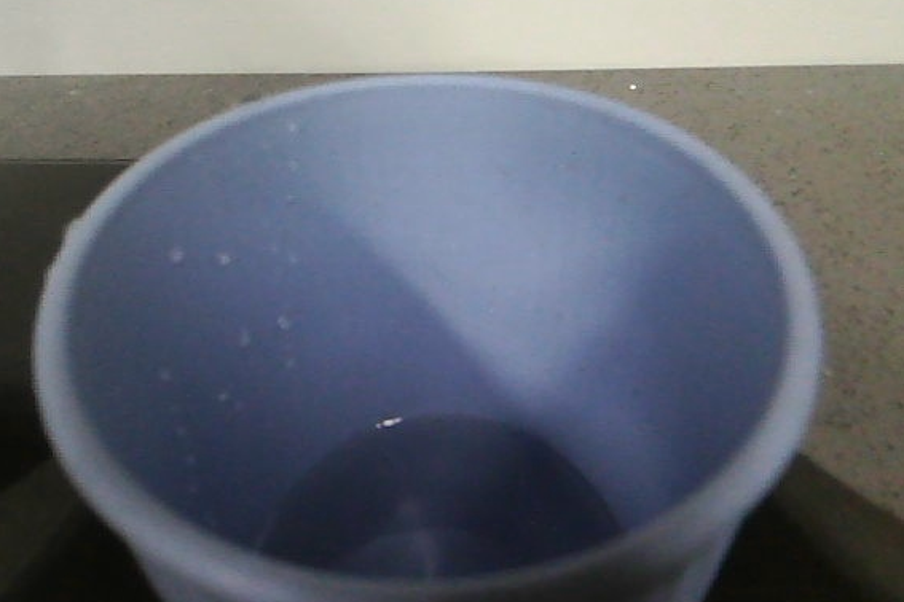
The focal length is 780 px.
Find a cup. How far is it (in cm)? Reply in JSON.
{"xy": [394, 343], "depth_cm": 12.2}
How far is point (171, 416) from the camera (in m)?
0.093
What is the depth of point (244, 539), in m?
0.110
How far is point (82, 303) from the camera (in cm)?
7.7
